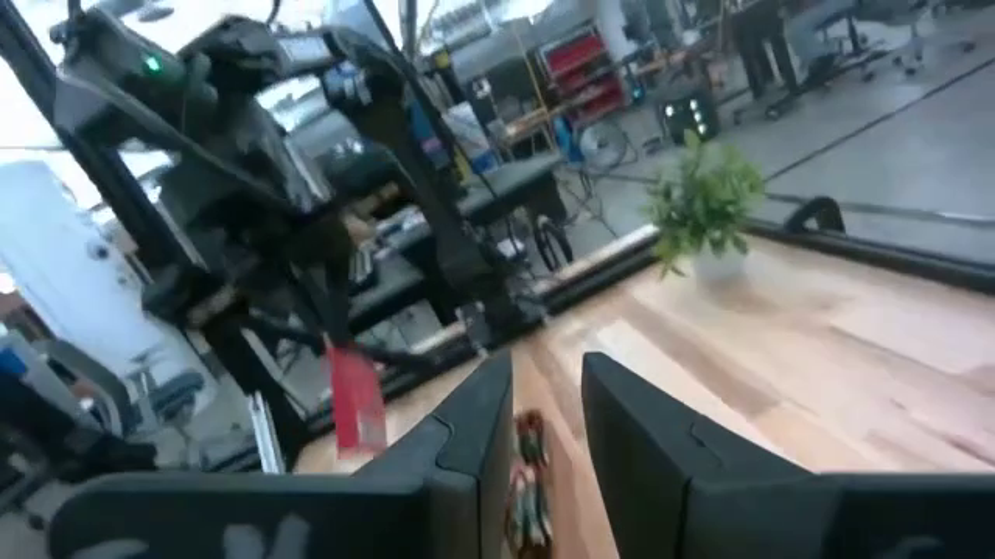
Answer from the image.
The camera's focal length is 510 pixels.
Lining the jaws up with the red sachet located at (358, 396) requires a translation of 9.9 cm left and 12.0 cm down.
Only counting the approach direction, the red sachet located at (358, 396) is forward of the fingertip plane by 17.2 cm.
